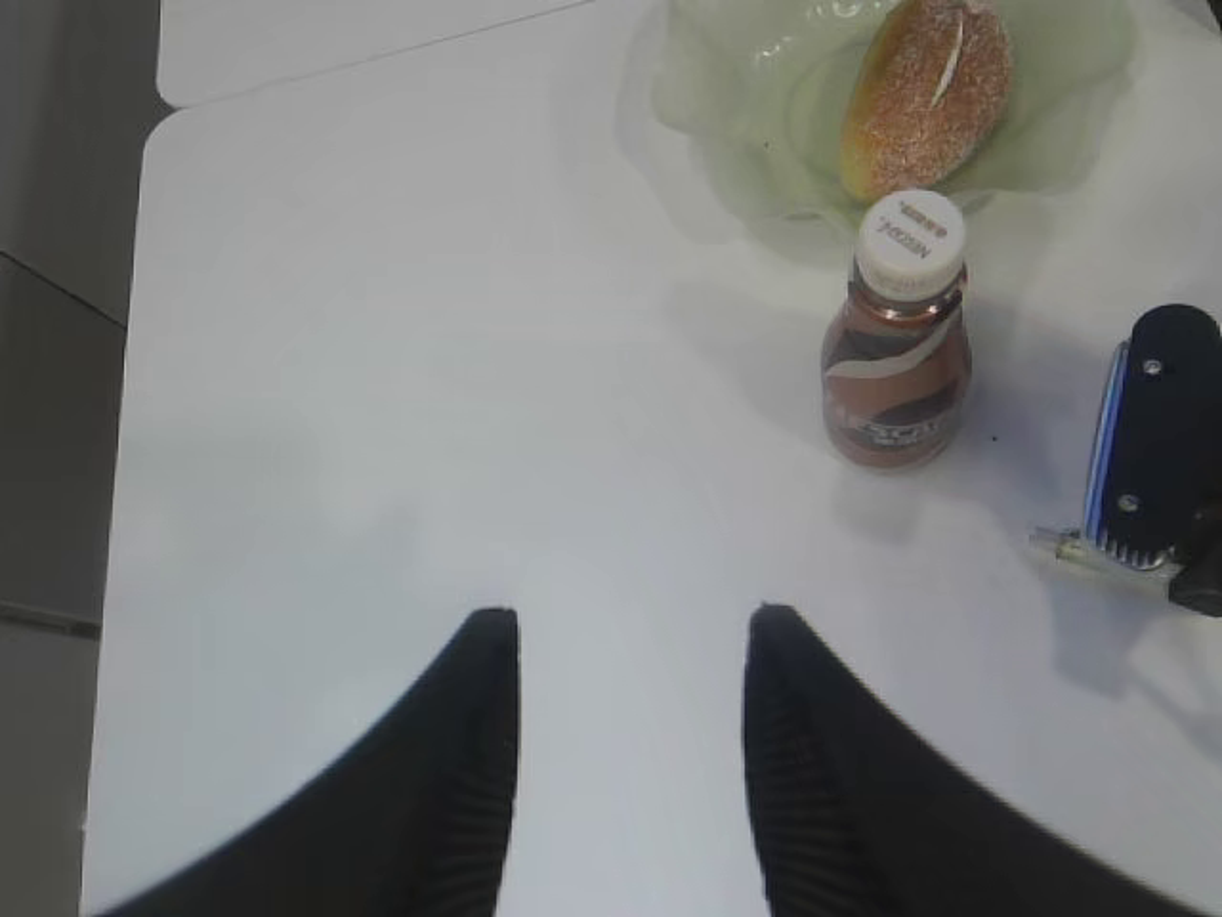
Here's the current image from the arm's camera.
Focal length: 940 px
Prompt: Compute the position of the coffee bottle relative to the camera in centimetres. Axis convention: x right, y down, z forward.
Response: (10.0, -2.4, 32.8)

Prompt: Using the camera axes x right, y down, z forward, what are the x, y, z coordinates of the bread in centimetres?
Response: (14.2, -14.9, 42.2)

